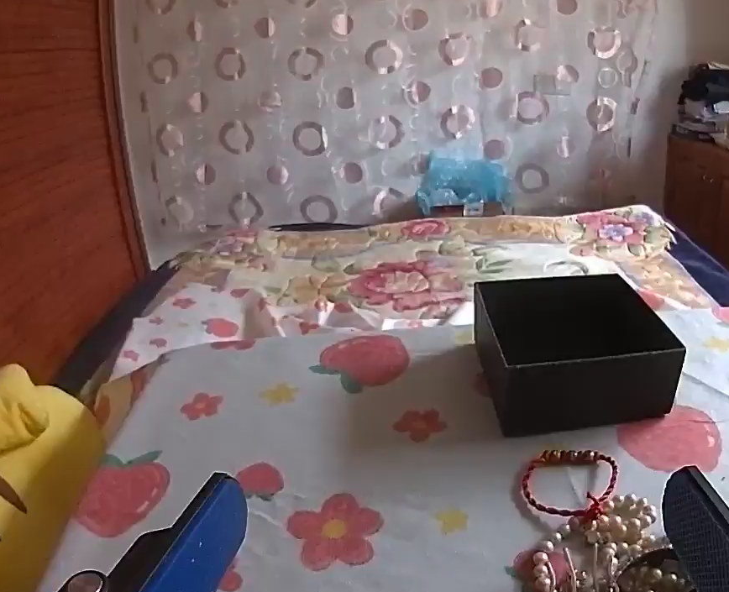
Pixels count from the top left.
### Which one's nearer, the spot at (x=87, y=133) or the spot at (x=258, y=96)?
spot at (x=87, y=133)

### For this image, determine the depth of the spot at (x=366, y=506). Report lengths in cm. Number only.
28.6

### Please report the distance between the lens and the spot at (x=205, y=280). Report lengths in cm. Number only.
124.2

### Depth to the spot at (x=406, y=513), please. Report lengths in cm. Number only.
27.7

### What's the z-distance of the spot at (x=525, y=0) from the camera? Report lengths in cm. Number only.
182.8

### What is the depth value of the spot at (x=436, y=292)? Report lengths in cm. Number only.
117.6

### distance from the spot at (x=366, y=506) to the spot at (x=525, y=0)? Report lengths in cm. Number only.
215.4

